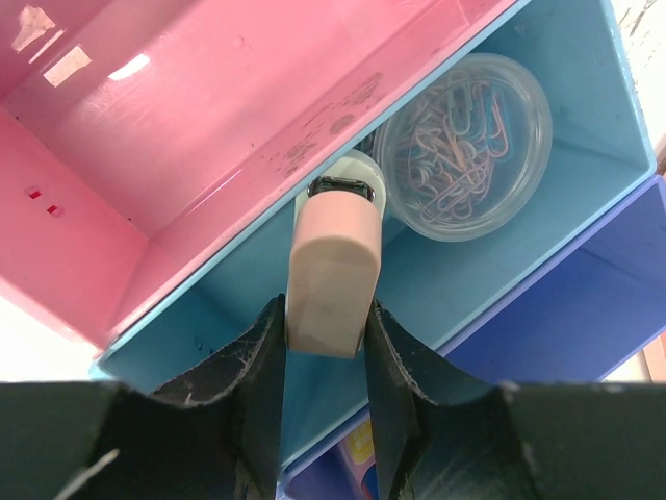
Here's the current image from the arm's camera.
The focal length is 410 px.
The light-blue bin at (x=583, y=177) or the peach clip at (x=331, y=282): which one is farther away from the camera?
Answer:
The light-blue bin.
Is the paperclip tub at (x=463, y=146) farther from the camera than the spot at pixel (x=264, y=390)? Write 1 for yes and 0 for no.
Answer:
1
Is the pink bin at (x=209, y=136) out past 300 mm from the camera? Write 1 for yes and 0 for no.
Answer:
0
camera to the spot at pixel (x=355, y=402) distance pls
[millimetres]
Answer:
Approximately 139 mm.
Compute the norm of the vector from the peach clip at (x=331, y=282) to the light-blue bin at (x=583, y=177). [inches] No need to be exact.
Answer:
Approximately 4 in.
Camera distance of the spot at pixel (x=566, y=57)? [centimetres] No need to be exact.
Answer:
Approximately 12 cm.
